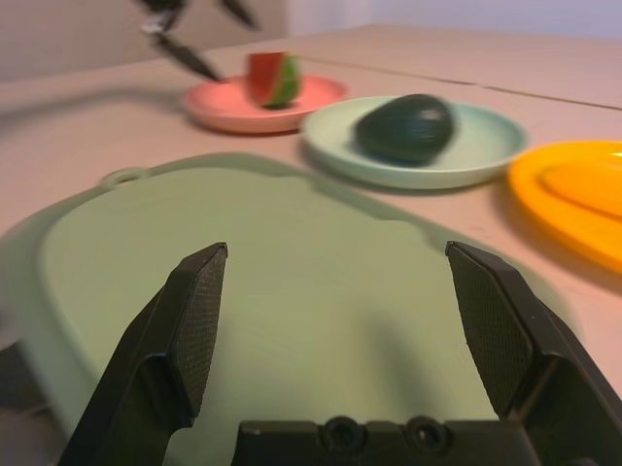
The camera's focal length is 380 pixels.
Q: Please work out how wide the avocado is. Report lengths in meters.
A: 0.050 metres
Q: Longest visible extent of the avocado? Report lengths in meters.
A: 0.080 metres
Q: Which sits in front relative to the camera, the avocado or the mint green plate located at (489, 140)?
A: the avocado
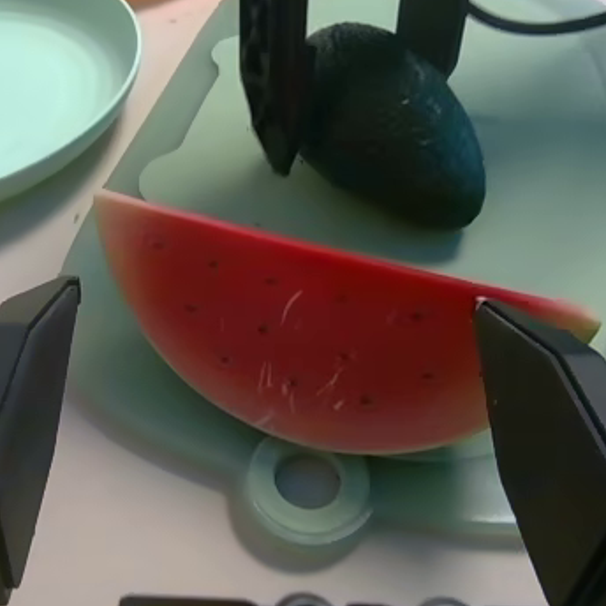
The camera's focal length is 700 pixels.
Q: Which sits in front relative to the camera, the avocado or the watermelon wedge?
A: the watermelon wedge
